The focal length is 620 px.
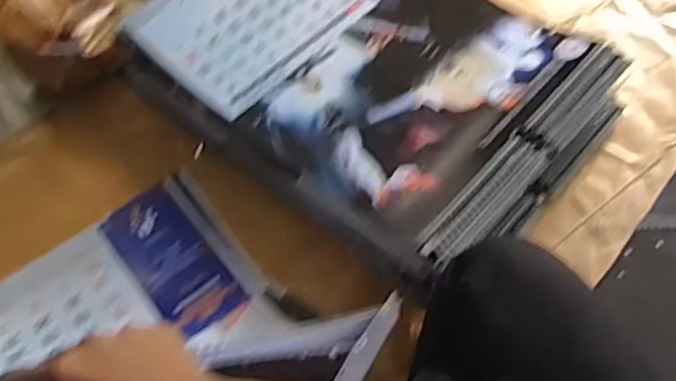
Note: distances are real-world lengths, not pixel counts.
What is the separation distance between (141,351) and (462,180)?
0.40m

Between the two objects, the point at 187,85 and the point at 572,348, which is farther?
the point at 187,85

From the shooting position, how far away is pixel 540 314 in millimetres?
490

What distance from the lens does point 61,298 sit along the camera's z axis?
808mm

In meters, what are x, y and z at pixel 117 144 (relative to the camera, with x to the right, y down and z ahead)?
(-0.303, -0.067, 0.950)

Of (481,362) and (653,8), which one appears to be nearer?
(481,362)

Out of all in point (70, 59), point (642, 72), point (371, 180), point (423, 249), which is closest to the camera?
point (423, 249)

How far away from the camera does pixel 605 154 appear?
0.78 meters

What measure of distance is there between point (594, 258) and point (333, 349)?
1.241ft

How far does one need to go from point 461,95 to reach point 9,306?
0.60m

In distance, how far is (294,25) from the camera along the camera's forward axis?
0.90 metres

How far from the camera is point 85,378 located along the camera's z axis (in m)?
0.39

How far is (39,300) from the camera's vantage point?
819 mm

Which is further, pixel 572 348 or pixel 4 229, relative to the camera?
pixel 4 229

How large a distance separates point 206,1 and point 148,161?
9.46 inches

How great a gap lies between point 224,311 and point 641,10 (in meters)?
0.74

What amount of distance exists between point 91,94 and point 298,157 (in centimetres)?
37.0

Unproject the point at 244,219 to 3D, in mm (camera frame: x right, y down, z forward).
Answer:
(-113, 36, 822)

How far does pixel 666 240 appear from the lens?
713 millimetres

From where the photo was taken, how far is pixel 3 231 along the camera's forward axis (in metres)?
0.90

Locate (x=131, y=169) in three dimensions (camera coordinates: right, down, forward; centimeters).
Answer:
(-28.0, -3.1, 93.8)

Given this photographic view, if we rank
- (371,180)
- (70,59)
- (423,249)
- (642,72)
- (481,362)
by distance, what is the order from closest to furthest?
(481,362)
(423,249)
(371,180)
(642,72)
(70,59)

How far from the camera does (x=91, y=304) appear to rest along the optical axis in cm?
79.3
